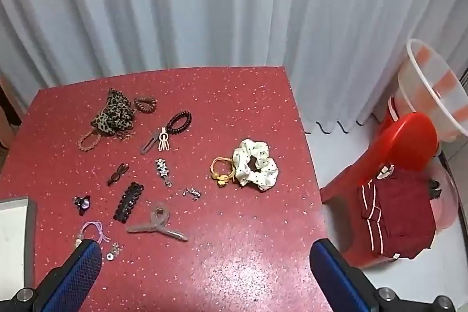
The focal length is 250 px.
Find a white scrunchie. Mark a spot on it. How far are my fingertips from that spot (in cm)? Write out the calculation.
Where the fingertips would meet: pixel (206, 240), depth: about 12.9 cm
White scrunchie: pixel (265, 177), depth: about 43.9 cm
Ahead = object depth - fingertip depth = 43.9 - 12.9 = 31.0 cm
Right of the fingertips: about 11.1 cm
Down from the fingertips: about -2.7 cm
Total distance = sqrt(ahead^2 + right^2 + down^2) = sqrt(31.0^2 + 11.1^2 + (-2.7)^2) = 33.0 cm
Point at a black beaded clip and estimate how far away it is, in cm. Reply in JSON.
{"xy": [132, 193], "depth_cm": 44.6}
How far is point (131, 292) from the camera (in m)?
0.365
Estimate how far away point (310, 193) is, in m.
0.437
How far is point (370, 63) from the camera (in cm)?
76.3
